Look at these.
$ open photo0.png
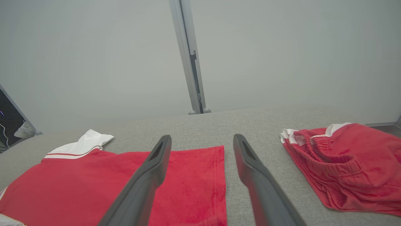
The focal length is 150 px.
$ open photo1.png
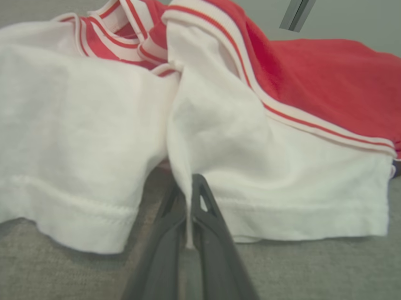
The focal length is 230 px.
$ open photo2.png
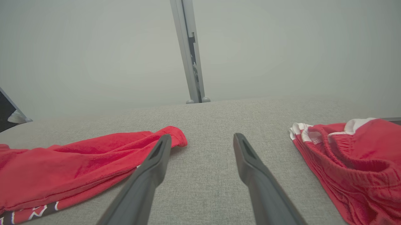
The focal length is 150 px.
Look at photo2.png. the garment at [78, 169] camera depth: 21 centimeters.
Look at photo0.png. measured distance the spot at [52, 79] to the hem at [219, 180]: 95 centimeters.
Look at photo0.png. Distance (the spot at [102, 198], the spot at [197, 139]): 20 centimeters.
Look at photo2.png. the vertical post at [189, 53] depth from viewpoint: 61 centimeters.
